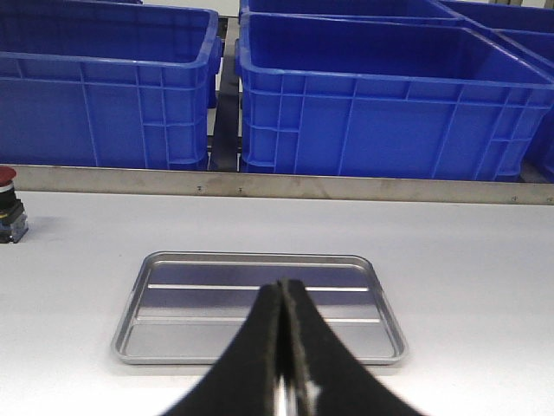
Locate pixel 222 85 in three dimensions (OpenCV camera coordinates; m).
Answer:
(-0.109, -0.235, 0.890)

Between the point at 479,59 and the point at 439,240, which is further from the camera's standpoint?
the point at 479,59

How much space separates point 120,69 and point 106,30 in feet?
1.051

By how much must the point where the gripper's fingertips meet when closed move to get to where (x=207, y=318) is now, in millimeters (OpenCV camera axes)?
(-62, 74, 260)

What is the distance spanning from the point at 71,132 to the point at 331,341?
55.1cm

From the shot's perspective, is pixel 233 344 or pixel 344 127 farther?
pixel 344 127

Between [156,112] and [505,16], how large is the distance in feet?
2.956

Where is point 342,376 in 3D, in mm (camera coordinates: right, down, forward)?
(11, 29, 71)

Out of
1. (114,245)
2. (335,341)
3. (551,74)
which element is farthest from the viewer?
(551,74)

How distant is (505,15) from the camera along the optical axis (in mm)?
1013

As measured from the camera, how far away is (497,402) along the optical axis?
323 mm

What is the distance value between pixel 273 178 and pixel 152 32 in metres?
0.391

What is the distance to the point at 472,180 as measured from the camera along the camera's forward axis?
0.618 meters

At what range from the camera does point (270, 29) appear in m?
0.786

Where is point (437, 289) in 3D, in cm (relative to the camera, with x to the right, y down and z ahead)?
(16.7, 9.4, 43.9)

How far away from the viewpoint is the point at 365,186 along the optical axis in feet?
1.982

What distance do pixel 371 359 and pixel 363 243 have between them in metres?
0.180

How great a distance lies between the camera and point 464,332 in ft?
1.271

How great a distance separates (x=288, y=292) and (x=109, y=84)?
48.3 cm

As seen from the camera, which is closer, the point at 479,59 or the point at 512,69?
the point at 512,69

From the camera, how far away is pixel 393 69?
2.747ft

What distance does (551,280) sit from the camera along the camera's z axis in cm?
46.7

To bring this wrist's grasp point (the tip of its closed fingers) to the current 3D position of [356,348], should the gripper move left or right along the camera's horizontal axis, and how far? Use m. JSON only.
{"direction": "right", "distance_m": 0.065}

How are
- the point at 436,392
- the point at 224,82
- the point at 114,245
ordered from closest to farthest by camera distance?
the point at 436,392 → the point at 114,245 → the point at 224,82

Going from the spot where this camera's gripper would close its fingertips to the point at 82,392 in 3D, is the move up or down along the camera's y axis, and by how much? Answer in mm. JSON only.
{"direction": "down", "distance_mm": 106}

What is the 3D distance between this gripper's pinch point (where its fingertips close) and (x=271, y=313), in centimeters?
2.4

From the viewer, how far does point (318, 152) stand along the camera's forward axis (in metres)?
0.587
